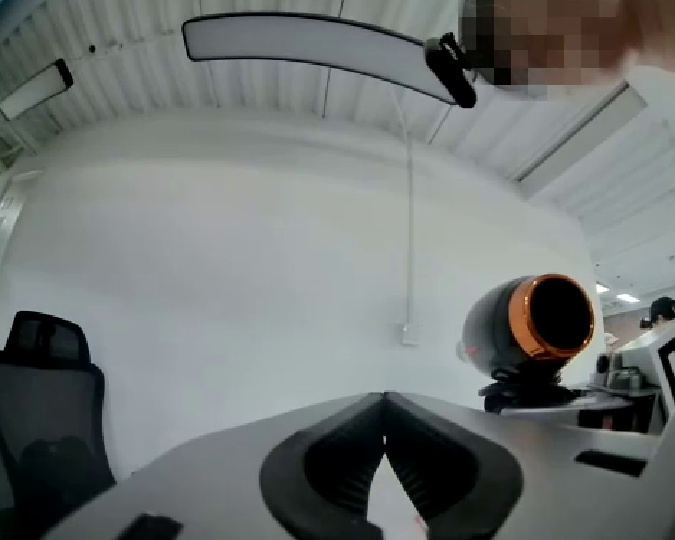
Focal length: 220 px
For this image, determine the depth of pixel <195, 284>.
84.5 centimeters
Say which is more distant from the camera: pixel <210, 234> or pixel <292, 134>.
pixel <292, 134>
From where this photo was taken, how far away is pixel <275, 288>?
87.1 centimeters
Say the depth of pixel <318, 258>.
93.4 centimeters
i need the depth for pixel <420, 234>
104.0 centimeters
